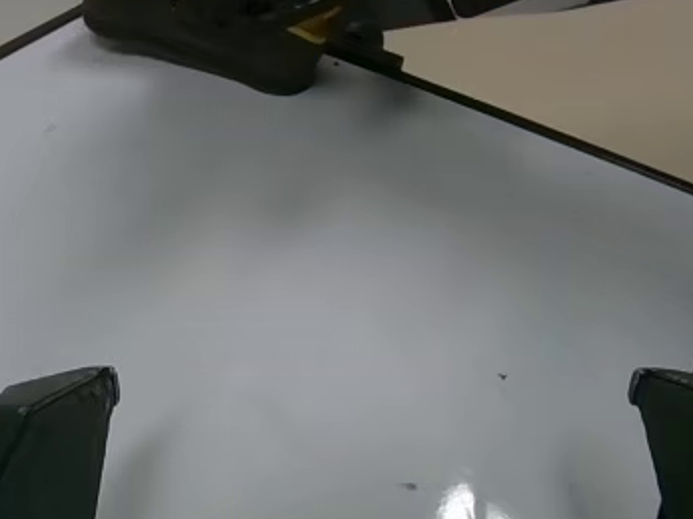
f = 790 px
Prompt: If you stretched a string from the spot at column 272, row 144 straight to the spot at column 206, row 486, how long would it be, in cm?
Response: It's about 9.9cm.

Prompt: The spot at column 50, row 132 and the spot at column 332, row 76: distance, in cm?
Response: Approximately 7.8cm.

Prompt: What distance separates the spot at column 206, row 486 from the camera, in cm?
Response: Maybe 12.3cm.

Prompt: Can you tell how far the spot at column 112, row 98 is from the camera, in cm?
Response: Close to 20.1cm.

Prompt: The spot at column 148, row 498 and the spot at column 50, row 132: which of them is farther from the lens?
Response: My answer is the spot at column 50, row 132.

Prompt: Estimate the true distance between the spot at column 112, row 98 and the spot at column 214, row 298. Use cm.
Response: Looks like 7.4cm.

Prompt: Order the spot at column 214, row 298 and the spot at column 332, row 76 by distance to the camera: which is closest?
Response: The spot at column 214, row 298 is closer to the camera.

